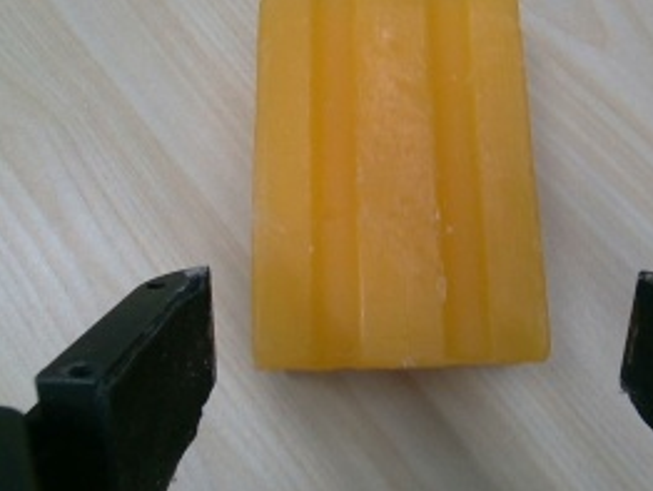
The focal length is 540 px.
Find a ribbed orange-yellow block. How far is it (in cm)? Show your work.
Position in the image: (400, 282)
Edges: (255, 168), (532, 168)
Size in pixels = 532 - 255 = 277 px
Actual size ≈ 6.9 cm
Depth = focal length · actual size / size in pixels = 540 · 6.9 / 277 = 13.5 cm
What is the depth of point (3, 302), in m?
0.158
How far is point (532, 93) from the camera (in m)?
0.176
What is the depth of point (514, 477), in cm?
15.2
